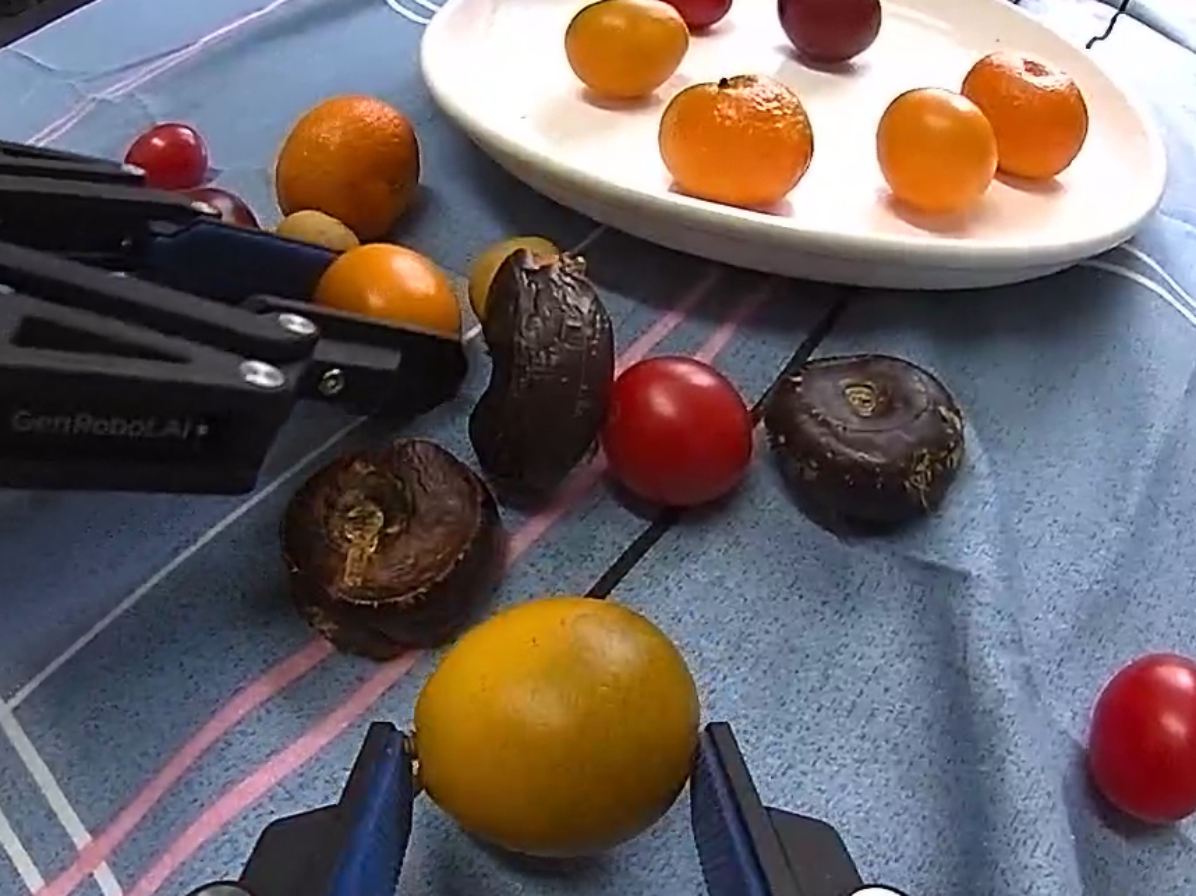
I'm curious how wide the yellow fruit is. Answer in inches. 1.5
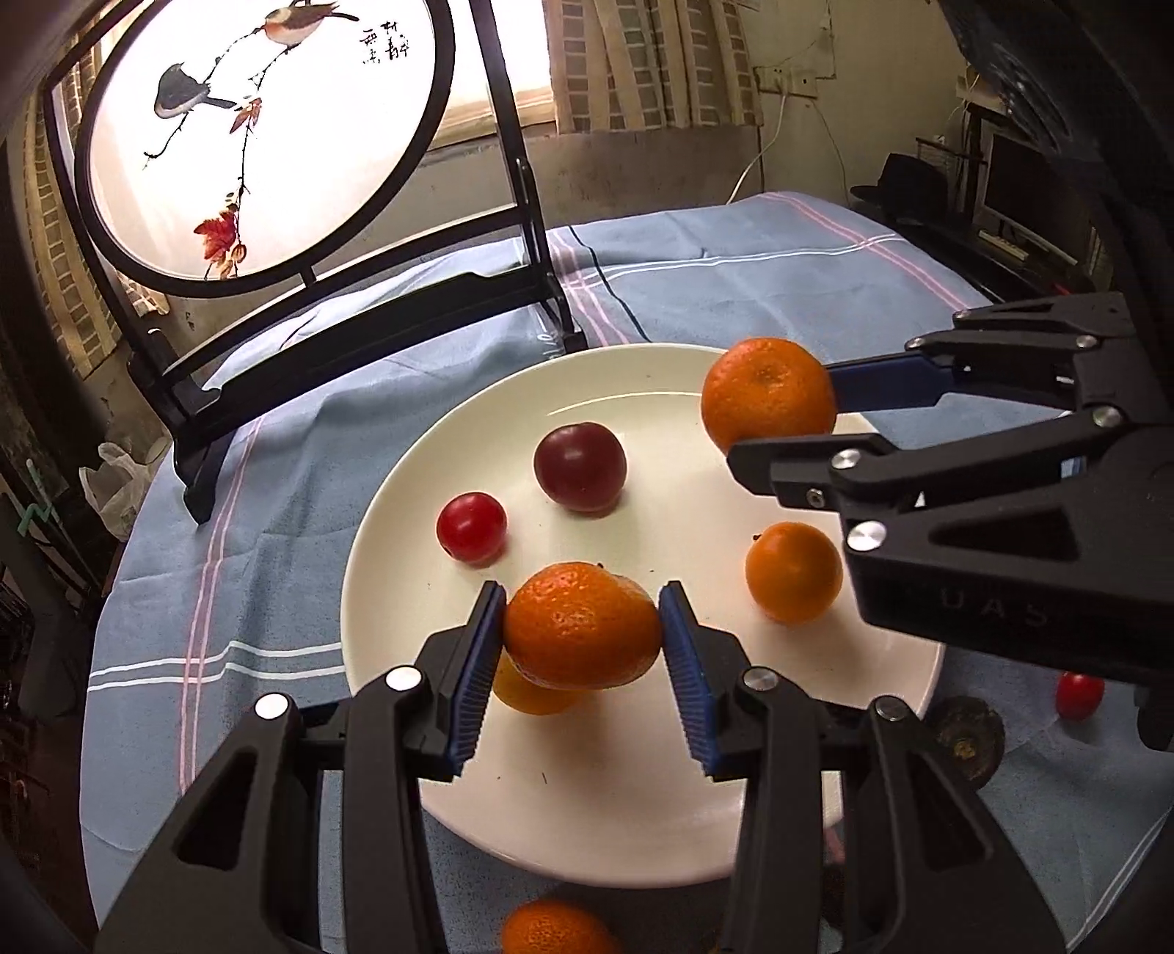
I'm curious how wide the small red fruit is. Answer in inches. 1.3
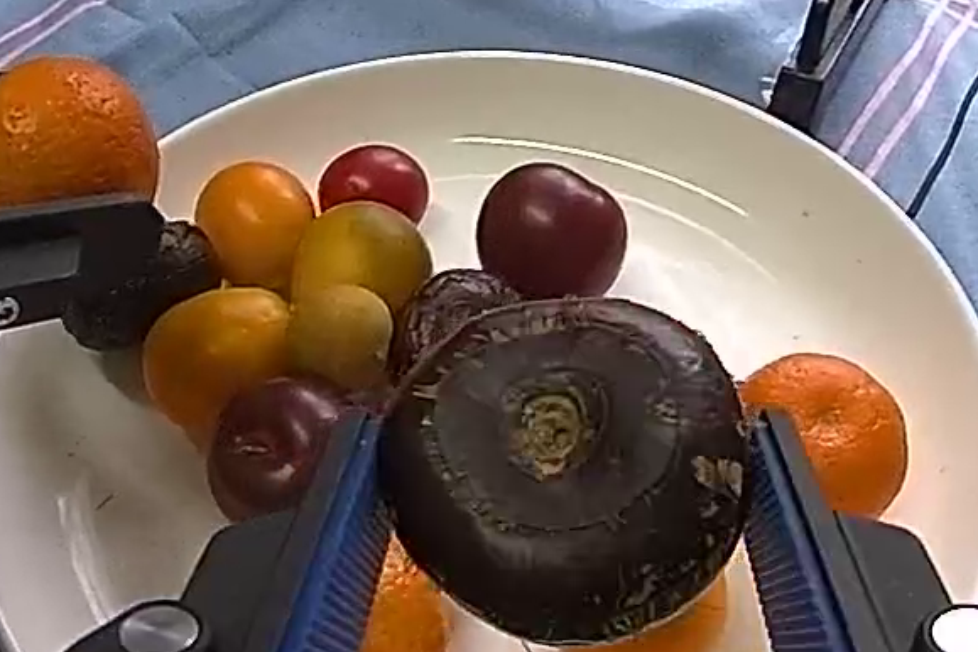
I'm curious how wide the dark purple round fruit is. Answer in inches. 1.6
